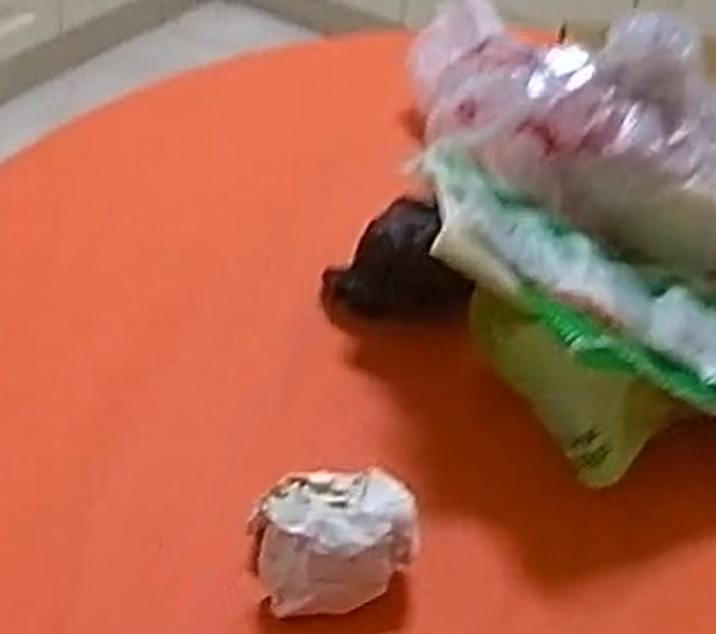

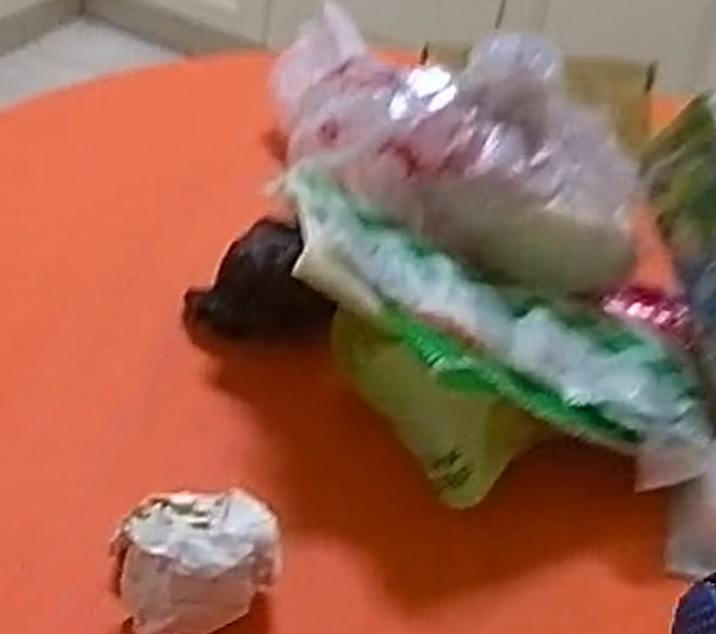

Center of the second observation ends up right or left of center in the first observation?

right

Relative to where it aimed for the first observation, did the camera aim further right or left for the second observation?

right

